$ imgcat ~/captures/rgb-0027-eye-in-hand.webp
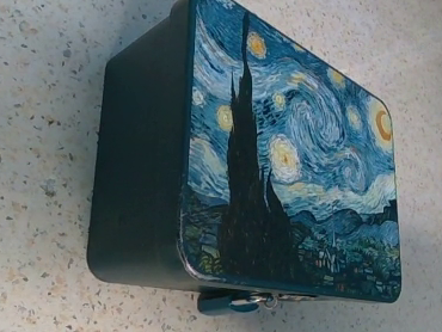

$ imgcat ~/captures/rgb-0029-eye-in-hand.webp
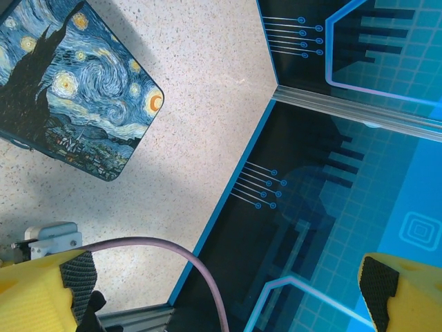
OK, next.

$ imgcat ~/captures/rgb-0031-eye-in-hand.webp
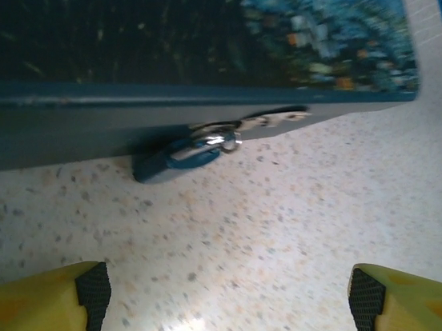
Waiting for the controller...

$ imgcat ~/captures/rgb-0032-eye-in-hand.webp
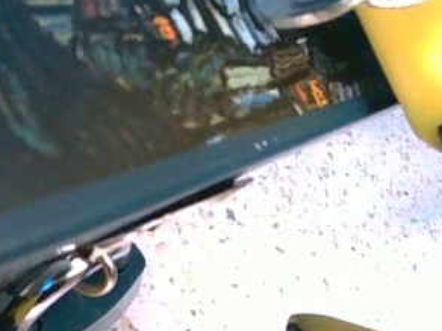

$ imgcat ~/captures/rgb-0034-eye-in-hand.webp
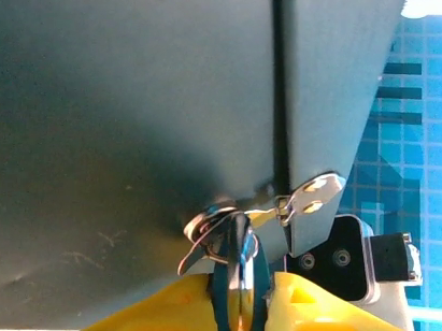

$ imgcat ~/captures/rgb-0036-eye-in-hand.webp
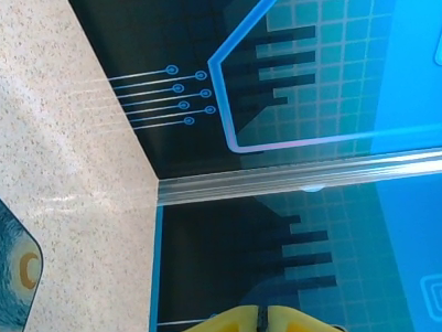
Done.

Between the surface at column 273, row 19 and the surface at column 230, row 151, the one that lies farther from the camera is the surface at column 230, row 151.
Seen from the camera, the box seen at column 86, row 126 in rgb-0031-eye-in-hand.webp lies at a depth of 5.0 cm.
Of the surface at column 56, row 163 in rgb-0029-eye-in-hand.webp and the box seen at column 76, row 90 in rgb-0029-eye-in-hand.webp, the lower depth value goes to the box seen at column 76, row 90 in rgb-0029-eye-in-hand.webp.
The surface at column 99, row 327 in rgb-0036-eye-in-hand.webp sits 48.8 cm from the camera.
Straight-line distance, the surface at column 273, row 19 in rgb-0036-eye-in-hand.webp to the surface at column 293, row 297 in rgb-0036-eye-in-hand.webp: 44.3 cm.
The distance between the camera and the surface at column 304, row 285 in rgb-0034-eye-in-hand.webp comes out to 8.1 cm.
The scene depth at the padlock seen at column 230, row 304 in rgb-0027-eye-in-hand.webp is 24.3 cm.
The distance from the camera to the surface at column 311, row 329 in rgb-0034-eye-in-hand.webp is 7.0 cm.
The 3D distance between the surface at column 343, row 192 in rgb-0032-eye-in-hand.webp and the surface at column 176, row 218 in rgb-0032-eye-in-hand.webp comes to 8.6 cm.
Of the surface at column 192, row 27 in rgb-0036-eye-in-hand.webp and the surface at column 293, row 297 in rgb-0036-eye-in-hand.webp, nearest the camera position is the surface at column 192, row 27 in rgb-0036-eye-in-hand.webp.
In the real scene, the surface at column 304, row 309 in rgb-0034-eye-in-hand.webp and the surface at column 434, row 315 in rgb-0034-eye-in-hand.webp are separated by 61.5 cm, point to point.
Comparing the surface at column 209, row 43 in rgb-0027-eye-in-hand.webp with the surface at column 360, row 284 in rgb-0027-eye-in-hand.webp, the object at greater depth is the surface at column 360, row 284 in rgb-0027-eye-in-hand.webp.
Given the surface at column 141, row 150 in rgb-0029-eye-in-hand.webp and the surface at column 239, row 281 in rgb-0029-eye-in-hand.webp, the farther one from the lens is the surface at column 239, row 281 in rgb-0029-eye-in-hand.webp.
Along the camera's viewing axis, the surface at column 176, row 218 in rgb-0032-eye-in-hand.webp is 15.5 cm out.
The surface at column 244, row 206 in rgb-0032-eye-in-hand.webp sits 17.7 cm from the camera.
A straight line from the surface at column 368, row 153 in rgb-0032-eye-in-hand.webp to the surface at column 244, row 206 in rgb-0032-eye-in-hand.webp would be 9.0 cm long.
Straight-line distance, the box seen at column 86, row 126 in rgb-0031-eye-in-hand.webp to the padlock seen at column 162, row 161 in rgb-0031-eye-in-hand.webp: 5.4 cm.
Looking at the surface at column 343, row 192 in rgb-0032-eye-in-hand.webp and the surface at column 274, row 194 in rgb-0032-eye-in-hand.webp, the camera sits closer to the surface at column 274, row 194 in rgb-0032-eye-in-hand.webp.
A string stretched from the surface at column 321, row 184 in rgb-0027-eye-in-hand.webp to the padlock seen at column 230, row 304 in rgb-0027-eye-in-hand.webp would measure 7.9 cm.
